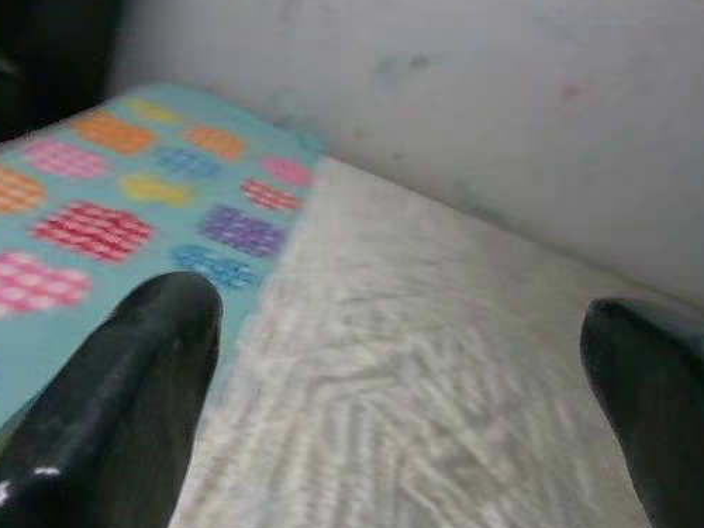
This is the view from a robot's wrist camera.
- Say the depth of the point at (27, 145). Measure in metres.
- Estimated at 0.927 m.
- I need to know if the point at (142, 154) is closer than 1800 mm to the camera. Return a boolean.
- true
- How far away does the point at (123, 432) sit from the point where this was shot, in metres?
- Looks like 0.064 m.
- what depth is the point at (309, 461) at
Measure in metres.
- Roughly 0.595 m from the viewpoint.
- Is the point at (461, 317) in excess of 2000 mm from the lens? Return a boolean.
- false
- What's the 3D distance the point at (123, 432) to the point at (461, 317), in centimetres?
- They're about 95.4 cm apart.
